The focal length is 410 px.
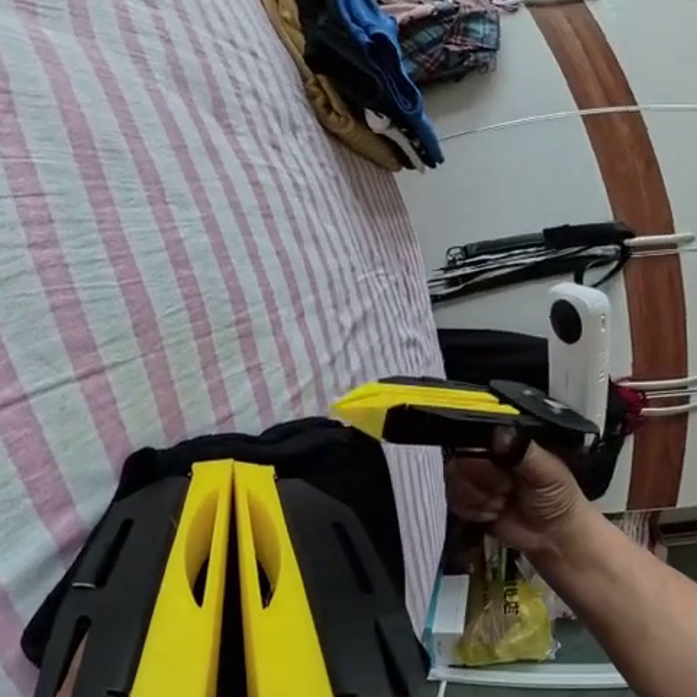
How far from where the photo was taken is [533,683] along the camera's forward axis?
1.472 metres

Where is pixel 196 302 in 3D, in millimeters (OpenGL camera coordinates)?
(-77, 27, -206)

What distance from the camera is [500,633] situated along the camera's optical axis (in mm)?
1566

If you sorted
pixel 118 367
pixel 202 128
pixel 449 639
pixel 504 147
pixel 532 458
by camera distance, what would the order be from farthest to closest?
1. pixel 449 639
2. pixel 504 147
3. pixel 202 128
4. pixel 532 458
5. pixel 118 367

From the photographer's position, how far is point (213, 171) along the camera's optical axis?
0.839 feet

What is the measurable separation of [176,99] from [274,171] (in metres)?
0.114

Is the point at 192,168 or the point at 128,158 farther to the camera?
the point at 192,168

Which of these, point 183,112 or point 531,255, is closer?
point 183,112

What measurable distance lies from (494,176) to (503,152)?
0.307 feet

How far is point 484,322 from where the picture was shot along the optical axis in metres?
1.552

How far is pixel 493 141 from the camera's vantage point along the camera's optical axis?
1.412 m

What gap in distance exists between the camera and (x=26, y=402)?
0.341 ft

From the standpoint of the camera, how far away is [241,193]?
28.1cm

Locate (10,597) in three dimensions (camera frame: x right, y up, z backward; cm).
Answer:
(-9.9, -7.1, -7.6)

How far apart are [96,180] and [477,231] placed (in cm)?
151.1

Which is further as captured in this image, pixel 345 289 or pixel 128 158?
pixel 345 289

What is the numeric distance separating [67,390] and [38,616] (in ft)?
0.265

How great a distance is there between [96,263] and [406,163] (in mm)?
724

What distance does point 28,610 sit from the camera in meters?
0.080

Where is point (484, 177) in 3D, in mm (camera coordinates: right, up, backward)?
(511, 621, -1454)

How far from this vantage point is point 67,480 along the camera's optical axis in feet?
0.362

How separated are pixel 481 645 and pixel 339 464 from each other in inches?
75.03

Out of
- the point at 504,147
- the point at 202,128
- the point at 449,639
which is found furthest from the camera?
the point at 449,639
